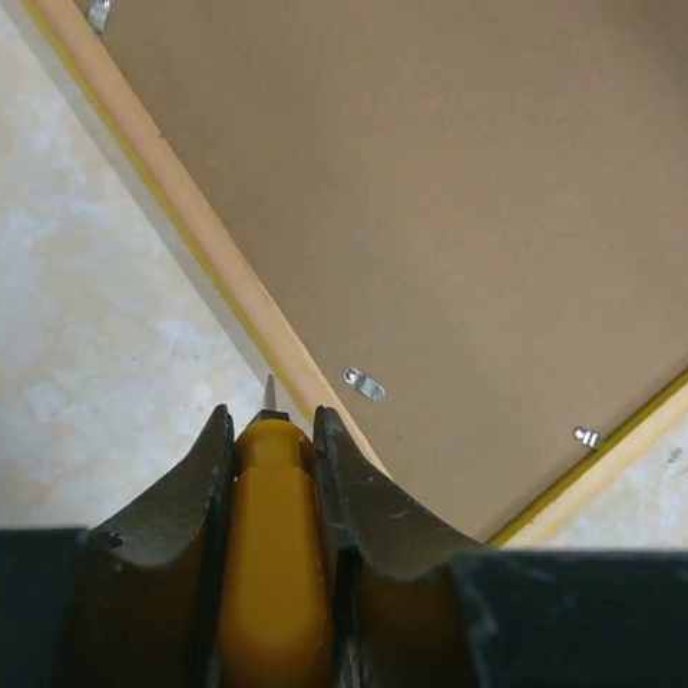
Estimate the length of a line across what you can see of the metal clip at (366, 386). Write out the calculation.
True size ≈ 2.4 cm
Opposite edges: (343, 371), (382, 397)
Size in the image = √((382 - 343)² + (397 - 371)²) = 47 px
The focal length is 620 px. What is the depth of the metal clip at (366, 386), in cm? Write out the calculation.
Depth = focal length · true size / size in the image = 620 · 2.4 / 47 = 31.7 cm
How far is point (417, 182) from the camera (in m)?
0.307
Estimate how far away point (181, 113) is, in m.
0.278
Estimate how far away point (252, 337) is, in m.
0.290
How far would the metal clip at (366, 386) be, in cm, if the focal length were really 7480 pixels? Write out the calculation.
Depth = focal length · true size / size in the image = 7480 · 2.4 / 47 = 382.0 cm
